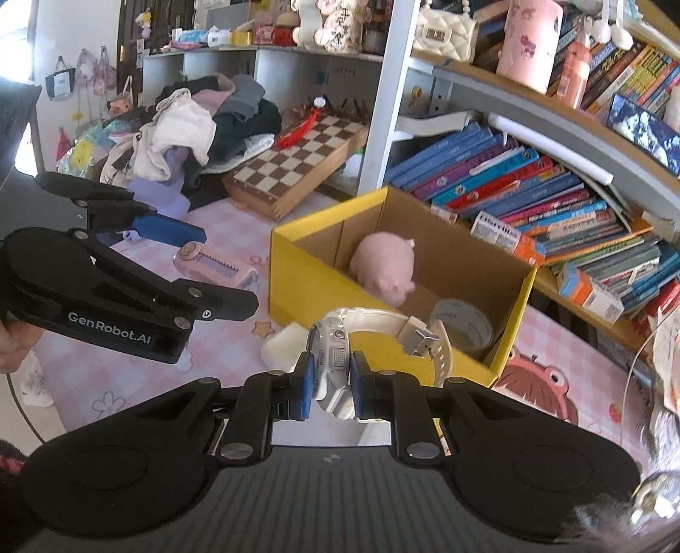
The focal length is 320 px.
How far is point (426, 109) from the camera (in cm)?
65.2
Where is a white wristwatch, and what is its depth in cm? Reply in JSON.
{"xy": [329, 337], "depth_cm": 13.6}
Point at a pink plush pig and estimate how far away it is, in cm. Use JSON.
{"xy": [381, 266], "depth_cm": 37.7}
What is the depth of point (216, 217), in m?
0.519
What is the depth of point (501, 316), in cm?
37.9
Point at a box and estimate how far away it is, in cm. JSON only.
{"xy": [574, 285], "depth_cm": 42.2}
